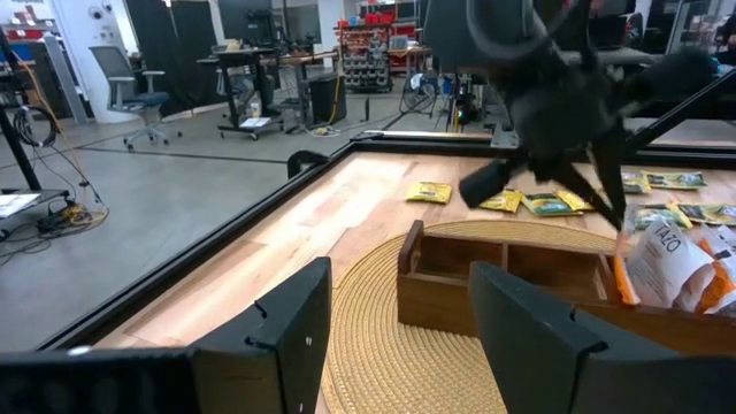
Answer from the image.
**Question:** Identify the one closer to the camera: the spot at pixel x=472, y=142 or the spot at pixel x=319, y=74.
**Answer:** spot at pixel x=472, y=142

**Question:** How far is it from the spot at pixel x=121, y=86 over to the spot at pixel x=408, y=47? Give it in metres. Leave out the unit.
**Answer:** 3.10

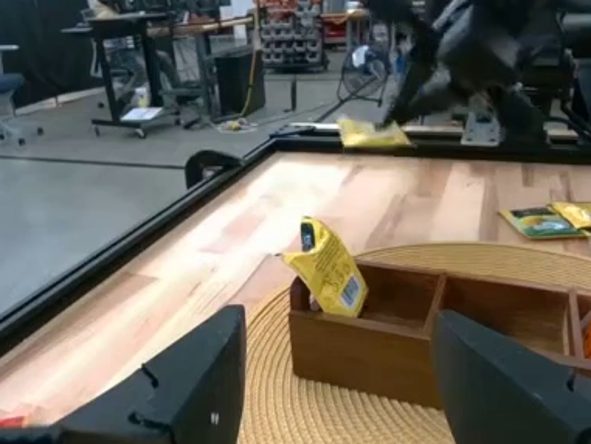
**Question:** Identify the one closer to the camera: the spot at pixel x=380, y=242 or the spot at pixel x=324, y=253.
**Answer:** spot at pixel x=324, y=253

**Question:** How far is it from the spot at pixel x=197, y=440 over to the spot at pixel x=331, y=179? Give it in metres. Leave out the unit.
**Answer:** 0.60

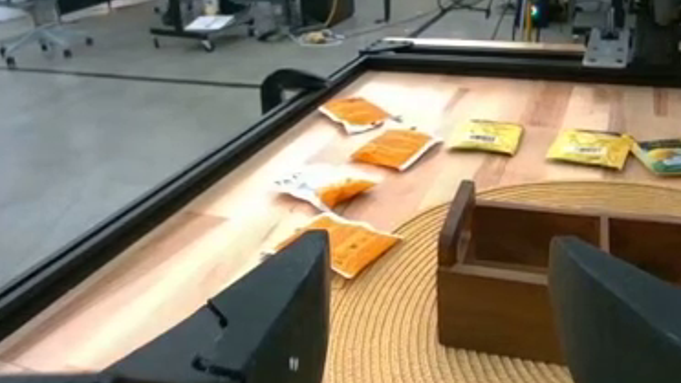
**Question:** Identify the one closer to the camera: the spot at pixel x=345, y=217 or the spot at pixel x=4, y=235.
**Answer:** spot at pixel x=345, y=217

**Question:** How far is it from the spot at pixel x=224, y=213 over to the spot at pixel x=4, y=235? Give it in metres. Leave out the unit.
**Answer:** 1.86

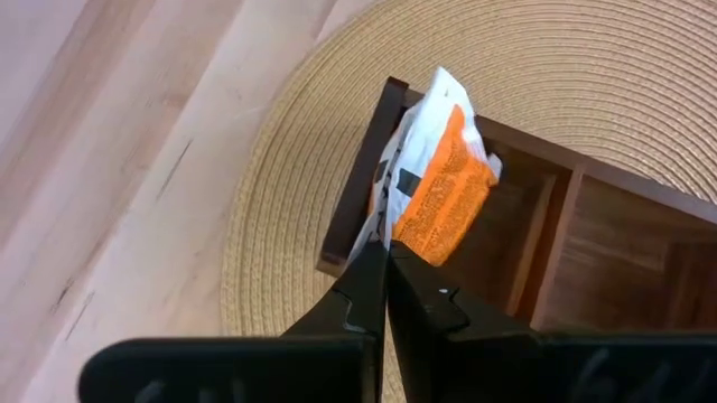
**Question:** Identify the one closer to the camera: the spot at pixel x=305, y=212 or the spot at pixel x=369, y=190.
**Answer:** spot at pixel x=369, y=190

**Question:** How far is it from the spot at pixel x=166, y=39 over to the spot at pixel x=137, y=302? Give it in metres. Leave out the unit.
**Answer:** 0.14

